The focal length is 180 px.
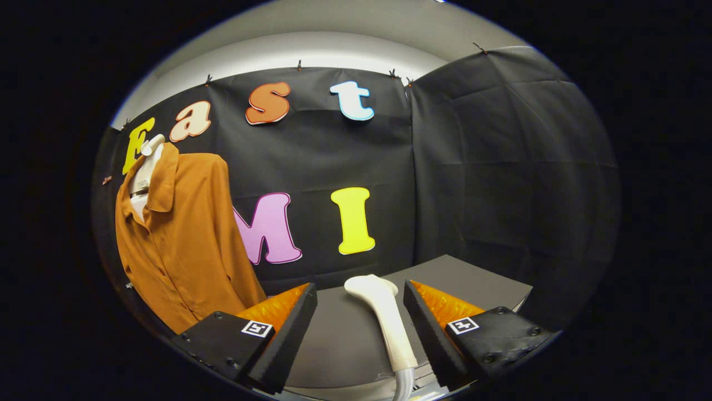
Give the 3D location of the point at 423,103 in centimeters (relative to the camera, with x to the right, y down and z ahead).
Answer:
(35.6, -68.9, 83.7)

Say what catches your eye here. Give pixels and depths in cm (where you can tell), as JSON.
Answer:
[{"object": "grey table", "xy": [473, 284], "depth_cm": 30.6}, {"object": "mannequin", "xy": [146, 167]}, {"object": "shirt", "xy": [186, 245]}, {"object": "steamer", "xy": [384, 317], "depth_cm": 22.3}]

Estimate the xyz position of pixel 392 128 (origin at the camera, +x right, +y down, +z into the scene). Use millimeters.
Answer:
(161, -463, 839)

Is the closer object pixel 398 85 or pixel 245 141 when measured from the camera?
pixel 245 141

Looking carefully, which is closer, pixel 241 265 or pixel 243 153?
pixel 241 265

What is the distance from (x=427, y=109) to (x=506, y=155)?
0.533 metres

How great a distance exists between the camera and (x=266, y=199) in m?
0.632

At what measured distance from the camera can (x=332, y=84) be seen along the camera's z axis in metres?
0.697

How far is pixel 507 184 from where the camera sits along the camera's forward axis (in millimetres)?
543

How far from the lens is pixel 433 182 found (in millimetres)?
865

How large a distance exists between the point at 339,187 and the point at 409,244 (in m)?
0.506

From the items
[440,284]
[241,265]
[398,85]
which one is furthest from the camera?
[398,85]

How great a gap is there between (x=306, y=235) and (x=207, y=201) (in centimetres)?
50.3

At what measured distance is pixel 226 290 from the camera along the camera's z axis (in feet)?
0.698

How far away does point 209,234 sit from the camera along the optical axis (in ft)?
0.711

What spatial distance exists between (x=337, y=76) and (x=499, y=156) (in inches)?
35.17

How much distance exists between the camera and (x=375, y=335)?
0.778 ft

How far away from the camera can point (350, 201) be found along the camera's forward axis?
77.6 centimetres
